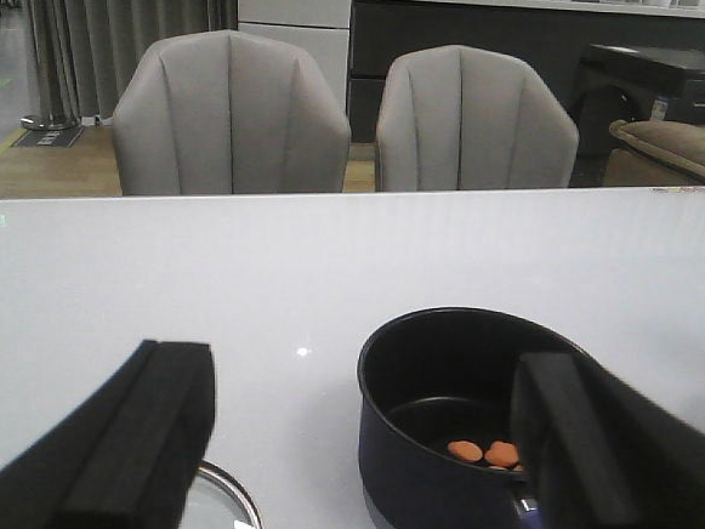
point column 85, row 261 z distance from camera (cm) = 67.5
viewer distance to point column 432, row 314 (cm) = 45.5
farther from camera (point column 259, row 63 vs point column 624, row 146) = point column 624, row 146
measured depth of point column 396, row 522 (cm) = 38.1
point column 466, row 491 vs point column 164, row 165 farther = point column 164, row 165
est. distance point column 466, row 491 to point column 432, row 314 (cm) = 15.0
